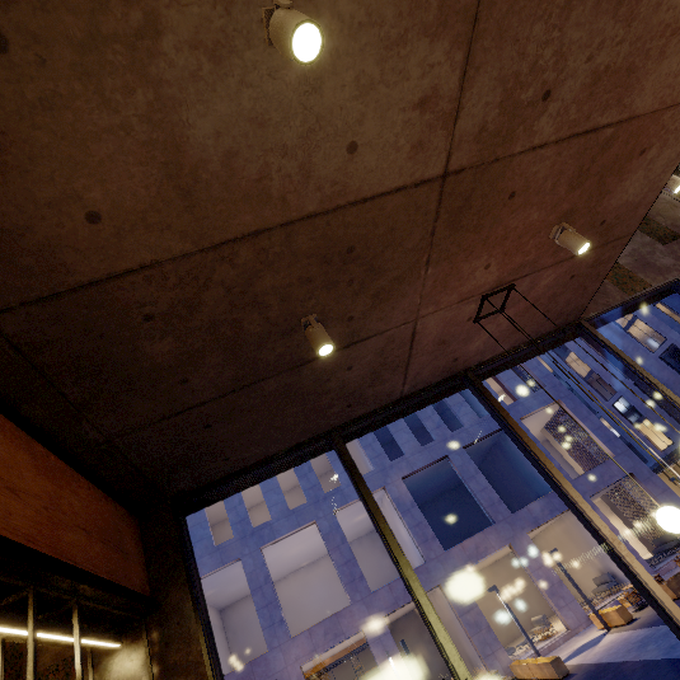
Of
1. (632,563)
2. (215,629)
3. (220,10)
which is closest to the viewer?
(220,10)

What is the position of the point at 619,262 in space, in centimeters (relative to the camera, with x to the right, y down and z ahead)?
(454, -126, 688)

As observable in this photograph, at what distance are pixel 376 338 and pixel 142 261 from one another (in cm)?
232

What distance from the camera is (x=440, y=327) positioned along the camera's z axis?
4.45 m

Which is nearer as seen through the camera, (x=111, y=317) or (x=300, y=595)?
(x=111, y=317)

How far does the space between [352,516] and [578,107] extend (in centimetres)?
2300

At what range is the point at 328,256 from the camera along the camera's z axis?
2.99 m

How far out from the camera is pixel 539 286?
483 centimetres

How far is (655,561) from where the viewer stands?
2056 cm

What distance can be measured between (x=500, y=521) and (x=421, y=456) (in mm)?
4808

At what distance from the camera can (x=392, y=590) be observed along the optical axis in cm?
1849

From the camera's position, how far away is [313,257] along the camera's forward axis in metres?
2.93

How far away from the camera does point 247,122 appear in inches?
82.3

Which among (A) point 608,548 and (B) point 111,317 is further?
(A) point 608,548

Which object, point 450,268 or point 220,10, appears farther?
point 450,268

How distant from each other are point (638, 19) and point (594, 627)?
21.5 meters

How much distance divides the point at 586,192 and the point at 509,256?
863 millimetres

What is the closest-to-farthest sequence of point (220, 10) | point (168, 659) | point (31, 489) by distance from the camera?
point (220, 10)
point (31, 489)
point (168, 659)

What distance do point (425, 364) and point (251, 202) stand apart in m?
3.13

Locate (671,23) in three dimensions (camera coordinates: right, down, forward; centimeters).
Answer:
(229, -219, 297)

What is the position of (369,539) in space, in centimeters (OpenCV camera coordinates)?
(190, 1342, 2726)

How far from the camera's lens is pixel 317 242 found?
2847 mm

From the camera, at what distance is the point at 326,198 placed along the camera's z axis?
104 inches
